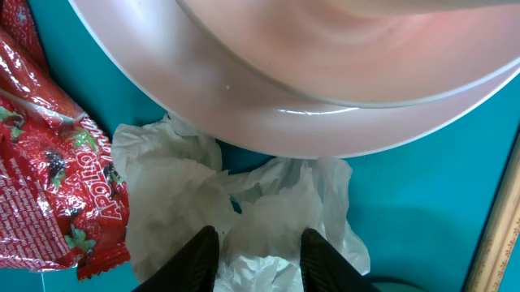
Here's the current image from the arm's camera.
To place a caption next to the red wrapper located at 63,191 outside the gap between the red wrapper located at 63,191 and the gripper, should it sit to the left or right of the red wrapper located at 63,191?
left
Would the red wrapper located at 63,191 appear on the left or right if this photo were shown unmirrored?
left
